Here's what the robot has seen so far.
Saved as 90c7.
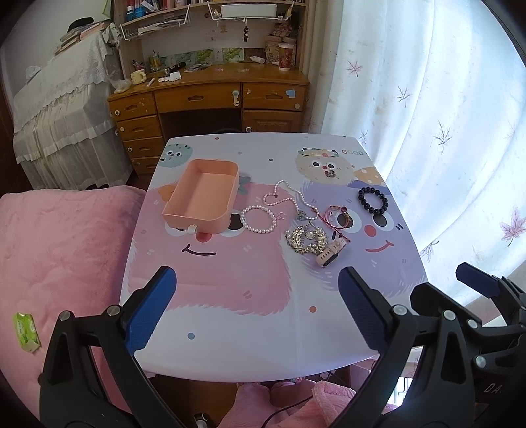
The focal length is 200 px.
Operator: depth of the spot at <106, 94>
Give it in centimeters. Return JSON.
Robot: {"estimate_cm": 90.6}
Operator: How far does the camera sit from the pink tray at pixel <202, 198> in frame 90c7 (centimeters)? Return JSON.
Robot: {"estimate_cm": 46.6}
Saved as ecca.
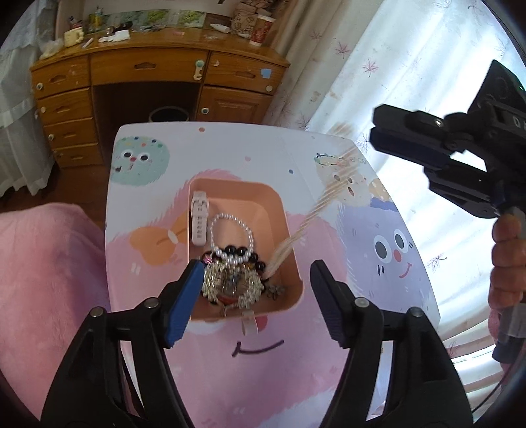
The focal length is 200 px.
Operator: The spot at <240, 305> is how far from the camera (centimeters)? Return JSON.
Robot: {"estimate_cm": 20.1}
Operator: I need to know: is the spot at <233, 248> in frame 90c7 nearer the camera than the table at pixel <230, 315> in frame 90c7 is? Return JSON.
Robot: {"estimate": false}
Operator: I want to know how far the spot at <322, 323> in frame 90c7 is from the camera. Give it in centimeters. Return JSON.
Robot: {"estimate_cm": 30.1}
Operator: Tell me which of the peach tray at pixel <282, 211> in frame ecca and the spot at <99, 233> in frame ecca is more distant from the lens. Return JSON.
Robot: {"estimate": "spot at <99, 233> in frame ecca"}
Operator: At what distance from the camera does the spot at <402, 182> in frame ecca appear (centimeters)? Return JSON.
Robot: {"estimate_cm": 47.6}
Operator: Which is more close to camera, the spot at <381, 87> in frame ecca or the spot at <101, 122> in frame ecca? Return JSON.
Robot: {"estimate": "spot at <381, 87> in frame ecca"}
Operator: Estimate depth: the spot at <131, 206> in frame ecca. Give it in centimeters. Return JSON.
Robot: {"estimate_cm": 25.1}
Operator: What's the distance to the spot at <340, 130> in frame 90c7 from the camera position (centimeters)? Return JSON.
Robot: {"estimate_cm": 72.7}
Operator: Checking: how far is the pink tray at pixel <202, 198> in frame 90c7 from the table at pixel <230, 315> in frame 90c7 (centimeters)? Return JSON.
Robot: {"estimate_cm": 27.4}
